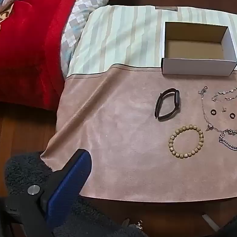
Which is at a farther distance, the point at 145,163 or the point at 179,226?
the point at 179,226

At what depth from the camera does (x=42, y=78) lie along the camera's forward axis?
1.930 feet

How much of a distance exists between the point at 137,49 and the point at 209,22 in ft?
0.85

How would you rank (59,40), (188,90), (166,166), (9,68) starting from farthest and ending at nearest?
(9,68)
(59,40)
(188,90)
(166,166)

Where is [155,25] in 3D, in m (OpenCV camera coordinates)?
(0.102, -0.279, 0.499)

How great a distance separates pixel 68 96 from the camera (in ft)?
1.57

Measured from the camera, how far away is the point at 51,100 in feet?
2.26

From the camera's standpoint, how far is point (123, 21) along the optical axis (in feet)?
1.73

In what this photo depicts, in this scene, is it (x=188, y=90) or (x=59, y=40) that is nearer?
(x=188, y=90)

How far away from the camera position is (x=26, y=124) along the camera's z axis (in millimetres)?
1013

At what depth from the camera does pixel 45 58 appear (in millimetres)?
521

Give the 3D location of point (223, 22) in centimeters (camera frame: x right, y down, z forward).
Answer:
(32.4, -30.6, 46.4)

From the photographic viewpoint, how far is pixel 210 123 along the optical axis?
390mm

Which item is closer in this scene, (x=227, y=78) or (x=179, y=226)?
(x=227, y=78)

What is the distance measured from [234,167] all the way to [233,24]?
1.469 feet

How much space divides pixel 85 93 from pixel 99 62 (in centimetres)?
9.7

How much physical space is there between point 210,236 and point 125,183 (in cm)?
23.3

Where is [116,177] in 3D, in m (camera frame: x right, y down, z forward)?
(-0.008, 0.129, 0.396)

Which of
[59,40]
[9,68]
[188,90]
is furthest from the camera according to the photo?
[9,68]

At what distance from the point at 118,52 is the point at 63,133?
0.26 metres

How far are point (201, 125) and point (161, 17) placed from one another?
355mm

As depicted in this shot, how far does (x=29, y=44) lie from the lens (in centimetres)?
51.2

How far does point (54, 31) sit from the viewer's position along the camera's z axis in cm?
50.0
